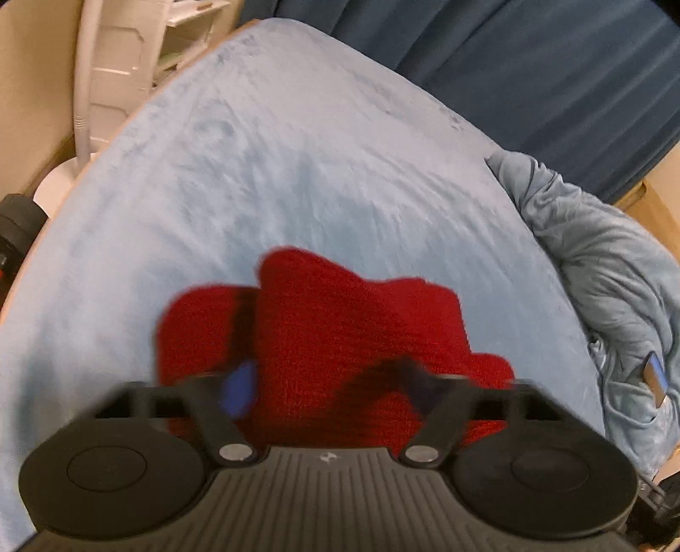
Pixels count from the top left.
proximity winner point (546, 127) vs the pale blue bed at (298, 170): The pale blue bed at (298, 170).
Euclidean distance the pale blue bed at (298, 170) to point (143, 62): 57.5 cm.
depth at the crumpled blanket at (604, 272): 59.2 cm.
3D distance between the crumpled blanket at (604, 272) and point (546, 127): 80.8 cm.
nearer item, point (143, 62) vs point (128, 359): Point (128, 359).
